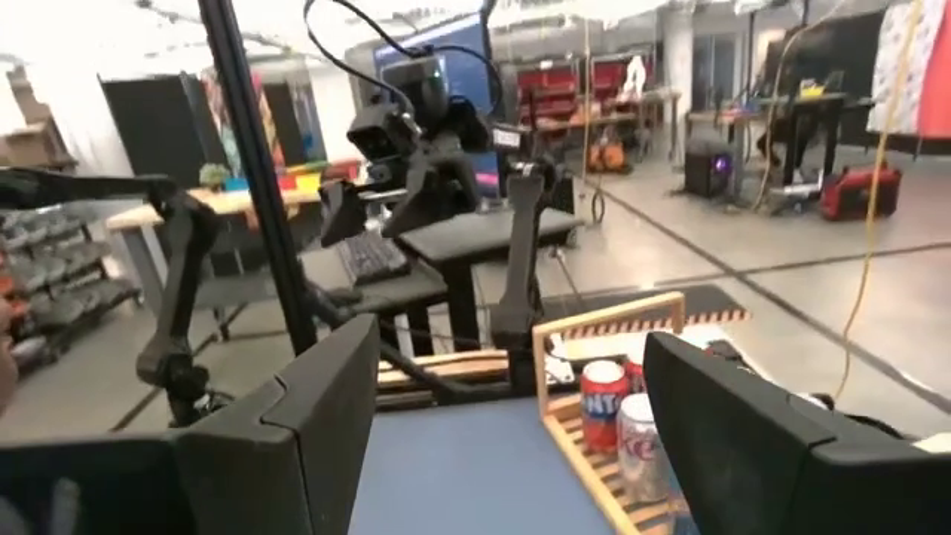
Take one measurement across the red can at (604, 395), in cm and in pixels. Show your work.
Real span ~ 12.4 cm
Endpoints: (604, 361), (604, 451)
Span in pixels = 451 - 361 = 90 px
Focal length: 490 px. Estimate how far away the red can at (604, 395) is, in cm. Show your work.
Depth = focal length * real span / span in pixels = 490 * 12.4 / 90 = 67.5 cm
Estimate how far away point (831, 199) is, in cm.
402.0
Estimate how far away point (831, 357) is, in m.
2.271
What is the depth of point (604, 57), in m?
5.262
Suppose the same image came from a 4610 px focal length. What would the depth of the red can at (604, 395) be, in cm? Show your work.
Depth = focal length * real span / span in pixels = 4610 * 12.4 / 90 = 635.2 cm
